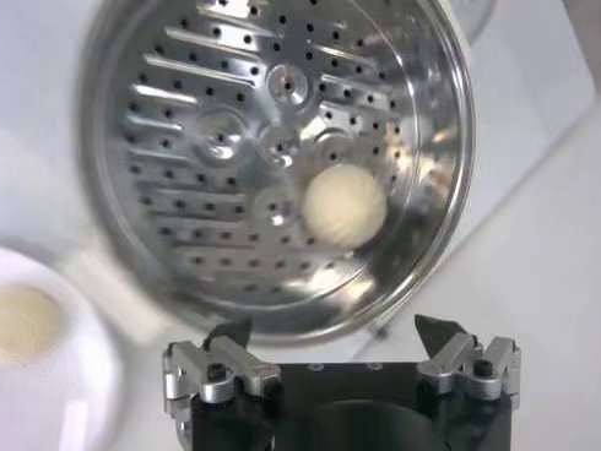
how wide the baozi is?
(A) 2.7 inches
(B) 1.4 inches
A
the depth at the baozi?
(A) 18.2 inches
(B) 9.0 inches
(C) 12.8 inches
C
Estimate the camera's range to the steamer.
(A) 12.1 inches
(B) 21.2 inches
A
